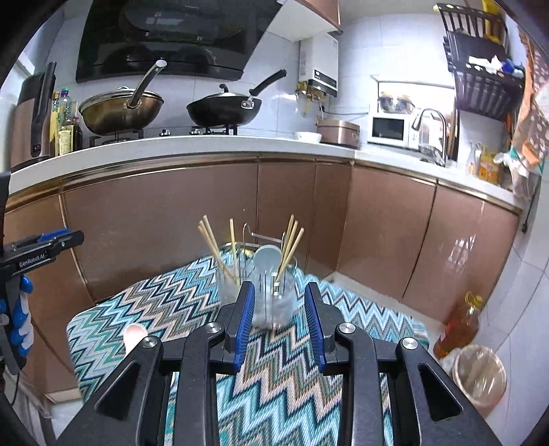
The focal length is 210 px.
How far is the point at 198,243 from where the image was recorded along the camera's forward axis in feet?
1.89

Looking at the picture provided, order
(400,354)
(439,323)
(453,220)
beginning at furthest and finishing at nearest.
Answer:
1. (439,323)
2. (453,220)
3. (400,354)

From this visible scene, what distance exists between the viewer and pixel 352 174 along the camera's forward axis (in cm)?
104.1

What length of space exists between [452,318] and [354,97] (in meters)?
1.66

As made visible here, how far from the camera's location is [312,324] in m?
0.09

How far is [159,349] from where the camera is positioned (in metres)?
0.06

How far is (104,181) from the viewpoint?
34.1cm

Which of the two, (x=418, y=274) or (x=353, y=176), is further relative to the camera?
(x=353, y=176)

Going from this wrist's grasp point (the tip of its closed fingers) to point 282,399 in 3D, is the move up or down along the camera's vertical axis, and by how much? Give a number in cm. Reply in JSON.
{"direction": "down", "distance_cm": 20.1}

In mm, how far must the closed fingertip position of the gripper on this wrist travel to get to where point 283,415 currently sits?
225

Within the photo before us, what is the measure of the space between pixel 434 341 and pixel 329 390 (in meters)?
0.93

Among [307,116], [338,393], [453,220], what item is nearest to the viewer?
[338,393]

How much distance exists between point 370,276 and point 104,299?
1200mm

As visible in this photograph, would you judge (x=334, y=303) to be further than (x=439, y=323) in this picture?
No

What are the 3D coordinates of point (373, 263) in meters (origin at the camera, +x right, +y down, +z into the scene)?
(0.512, 0.165, 1.061)

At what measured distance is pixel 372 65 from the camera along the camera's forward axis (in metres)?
1.17

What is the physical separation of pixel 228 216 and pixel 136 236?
275 millimetres

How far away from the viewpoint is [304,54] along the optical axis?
112.4cm

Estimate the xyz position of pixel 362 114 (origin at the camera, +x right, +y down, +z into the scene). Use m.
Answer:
(0.655, -0.932, 1.379)

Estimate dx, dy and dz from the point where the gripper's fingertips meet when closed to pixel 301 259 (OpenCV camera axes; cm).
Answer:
(10.3, 8.6, 84.6)

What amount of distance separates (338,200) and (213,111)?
2.332ft

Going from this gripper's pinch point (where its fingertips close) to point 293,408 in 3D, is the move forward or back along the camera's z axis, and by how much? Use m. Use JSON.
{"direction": "forward", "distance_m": 0.091}

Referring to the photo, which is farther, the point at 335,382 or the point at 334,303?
the point at 334,303

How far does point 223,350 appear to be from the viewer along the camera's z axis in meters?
0.07

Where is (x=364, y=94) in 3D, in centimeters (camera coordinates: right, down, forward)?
(67.7, -110.1, 131.1)

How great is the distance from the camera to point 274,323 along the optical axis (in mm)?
361

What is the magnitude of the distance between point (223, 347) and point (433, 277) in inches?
42.21
